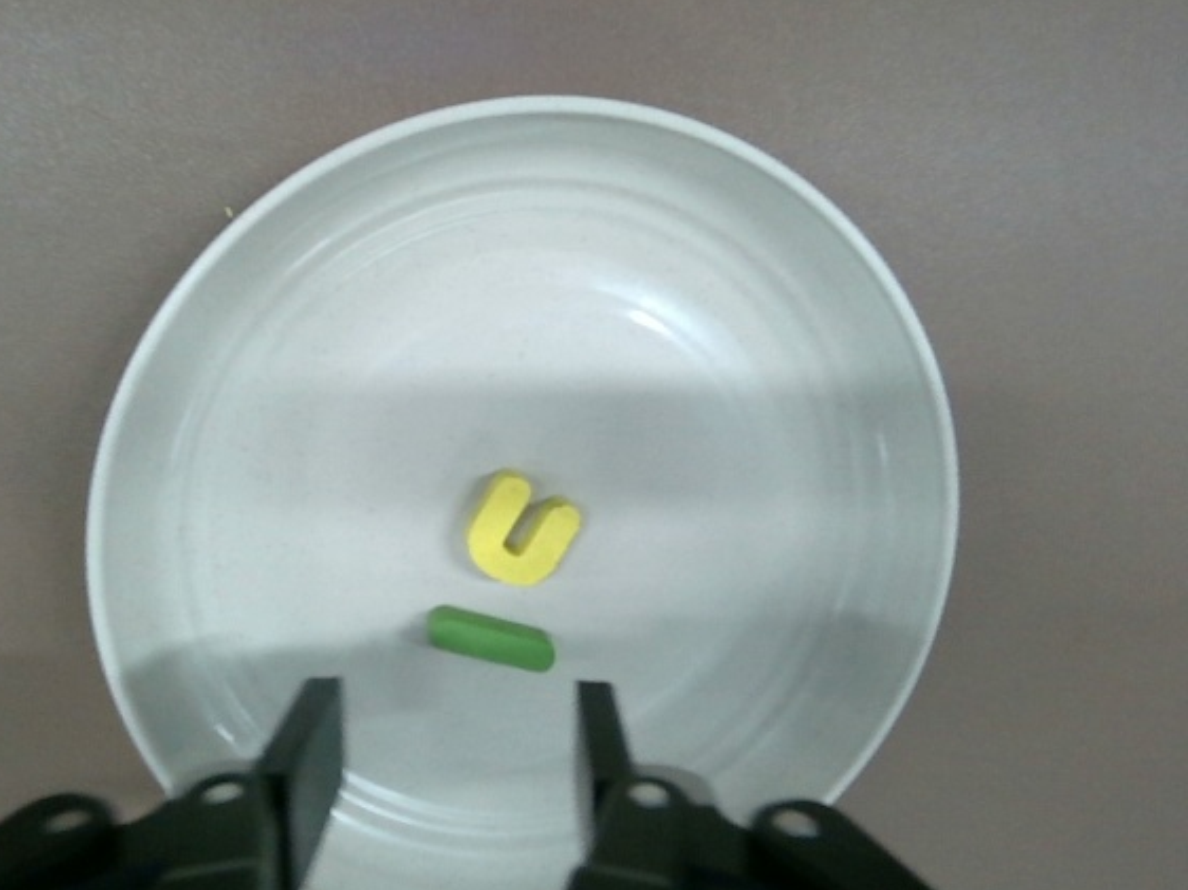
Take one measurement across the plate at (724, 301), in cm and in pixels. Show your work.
Real size ≈ 19.4 cm
Edges: (108, 682), (920, 328)
Size in the image = √((920 - 108)² + (682 - 328)²) = 886 px
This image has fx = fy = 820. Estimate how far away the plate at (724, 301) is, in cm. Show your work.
Distance = focal length · real size / size in the image = 820 · 19.4 / 886 = 18.0 cm
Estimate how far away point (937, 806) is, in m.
0.244
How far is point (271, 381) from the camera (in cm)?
18.4
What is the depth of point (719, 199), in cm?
18.4
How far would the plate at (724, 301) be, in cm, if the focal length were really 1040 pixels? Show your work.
Distance = focal length · real size / size in the image = 1040 · 19.4 / 886 = 22.8 cm
